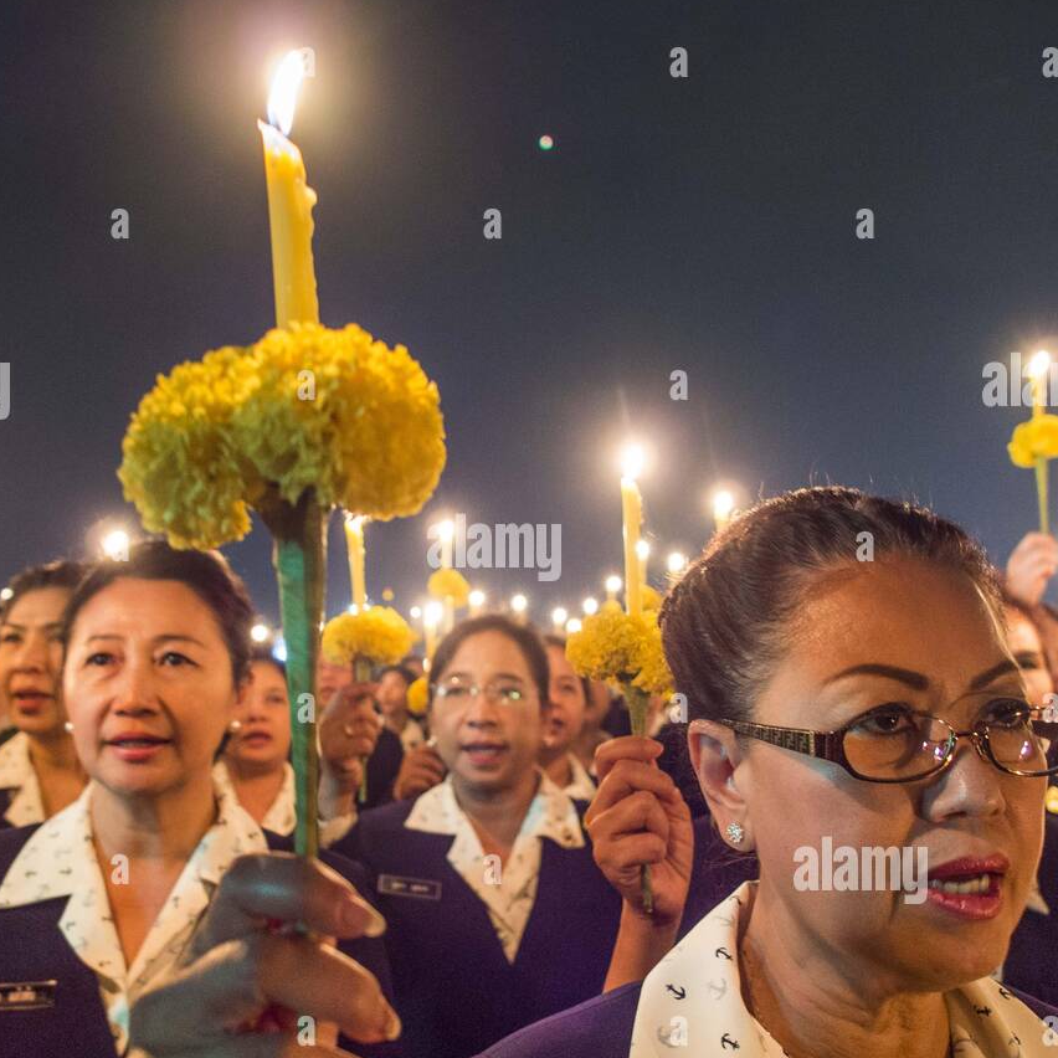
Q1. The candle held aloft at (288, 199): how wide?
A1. 1.6 cm

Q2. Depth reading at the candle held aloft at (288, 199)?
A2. 43.3 cm

